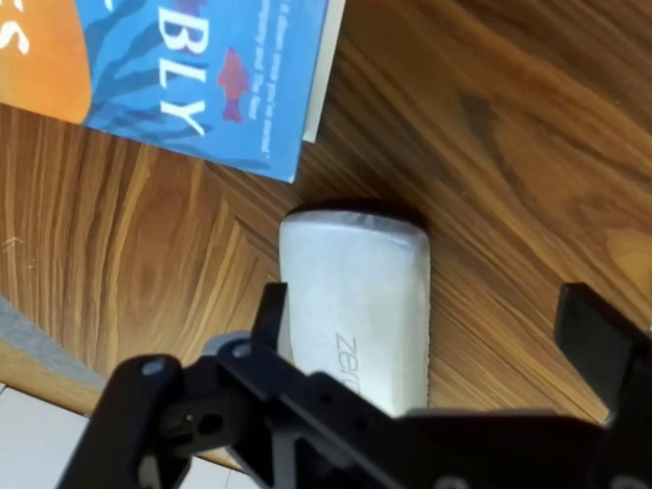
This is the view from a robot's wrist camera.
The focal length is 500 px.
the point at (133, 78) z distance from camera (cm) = 14.9
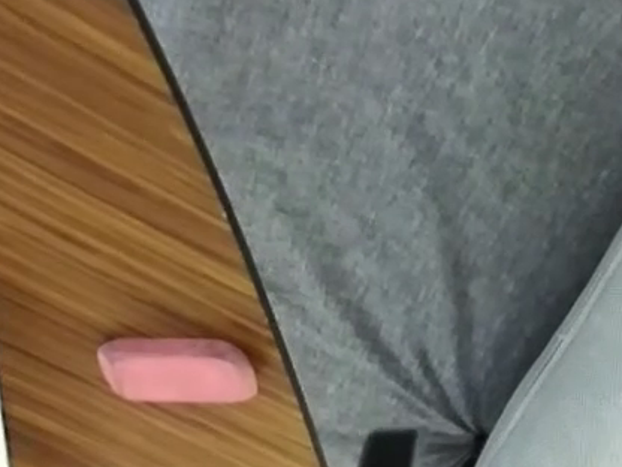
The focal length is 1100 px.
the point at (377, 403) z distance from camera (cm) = 98.4
